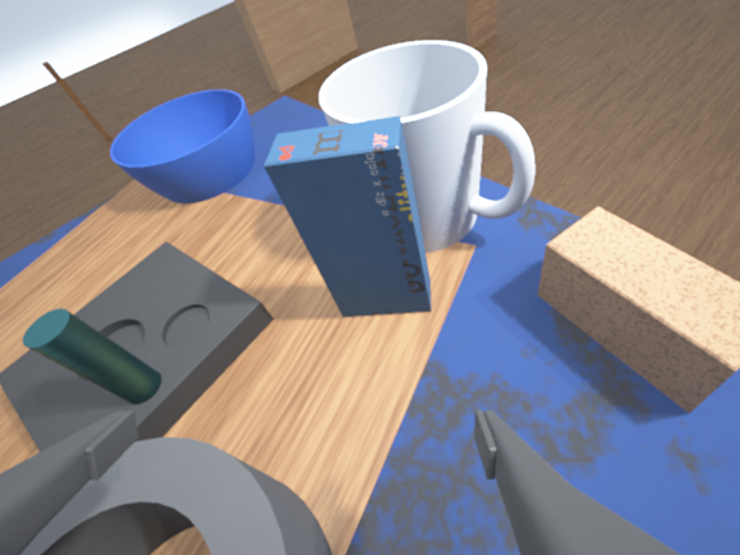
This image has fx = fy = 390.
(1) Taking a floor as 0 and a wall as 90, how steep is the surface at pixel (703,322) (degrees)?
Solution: 0 degrees
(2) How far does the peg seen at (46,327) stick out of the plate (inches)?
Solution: 2.2 in
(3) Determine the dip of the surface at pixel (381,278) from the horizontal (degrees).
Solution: 90 degrees
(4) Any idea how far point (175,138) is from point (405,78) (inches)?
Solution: 9.5 in
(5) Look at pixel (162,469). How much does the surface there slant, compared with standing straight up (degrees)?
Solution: 90 degrees
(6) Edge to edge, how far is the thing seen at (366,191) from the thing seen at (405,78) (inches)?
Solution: 0.6 in
